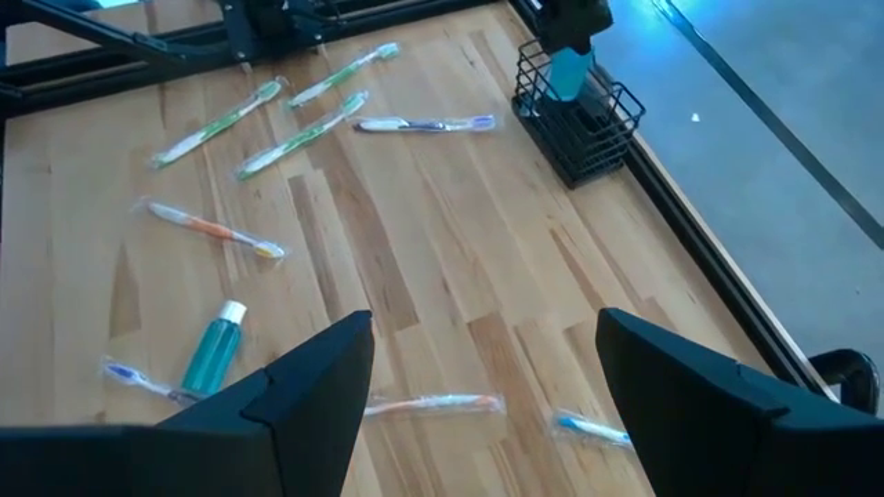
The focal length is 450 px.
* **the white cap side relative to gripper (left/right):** left
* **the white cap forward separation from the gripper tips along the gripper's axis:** 305 mm
